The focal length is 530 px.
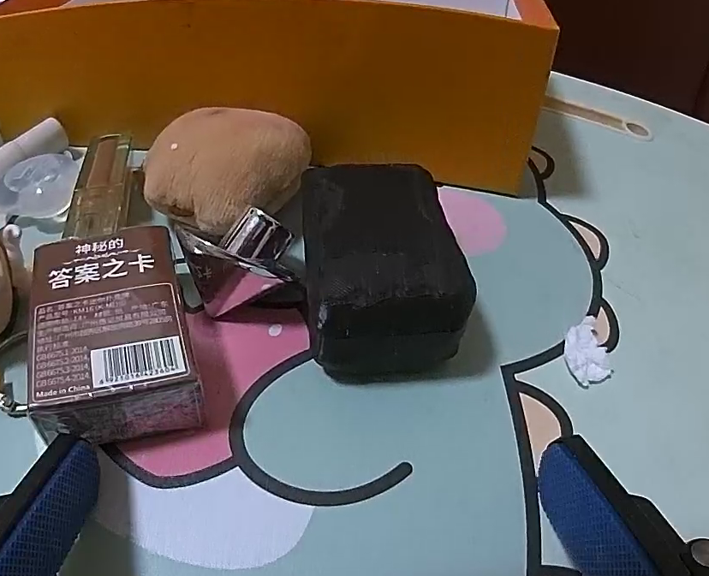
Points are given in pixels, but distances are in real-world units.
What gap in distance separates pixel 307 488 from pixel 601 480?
6.3 cm

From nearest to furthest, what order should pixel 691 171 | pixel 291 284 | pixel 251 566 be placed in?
1. pixel 251 566
2. pixel 291 284
3. pixel 691 171

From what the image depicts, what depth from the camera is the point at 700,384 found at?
0.451 feet

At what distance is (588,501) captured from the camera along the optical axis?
0.09 m

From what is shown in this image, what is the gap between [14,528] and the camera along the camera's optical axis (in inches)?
2.70

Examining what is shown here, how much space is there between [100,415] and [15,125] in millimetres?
167

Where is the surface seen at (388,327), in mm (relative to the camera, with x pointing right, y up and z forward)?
(7, -9, 116)

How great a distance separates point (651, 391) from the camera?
5.33 inches

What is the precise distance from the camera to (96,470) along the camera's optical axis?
0.337 feet

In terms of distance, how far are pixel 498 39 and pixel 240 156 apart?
87 mm

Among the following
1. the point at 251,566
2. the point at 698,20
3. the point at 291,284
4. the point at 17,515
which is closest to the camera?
the point at 17,515

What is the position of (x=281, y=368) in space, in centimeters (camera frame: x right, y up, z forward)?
(-1.8, -2.0, 13.3)

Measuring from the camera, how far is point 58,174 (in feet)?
0.56

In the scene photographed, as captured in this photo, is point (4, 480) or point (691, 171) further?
point (691, 171)

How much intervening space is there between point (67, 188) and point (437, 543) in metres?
0.16

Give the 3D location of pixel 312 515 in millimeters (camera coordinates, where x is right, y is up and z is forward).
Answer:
(-8, -49, 107)

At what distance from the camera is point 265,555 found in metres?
0.10

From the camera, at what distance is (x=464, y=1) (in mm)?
241

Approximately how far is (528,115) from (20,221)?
0.600ft

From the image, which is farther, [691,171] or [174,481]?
[691,171]

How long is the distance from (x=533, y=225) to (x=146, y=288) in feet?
0.43

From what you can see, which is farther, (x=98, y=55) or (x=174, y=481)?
(x=98, y=55)

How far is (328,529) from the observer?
105 mm
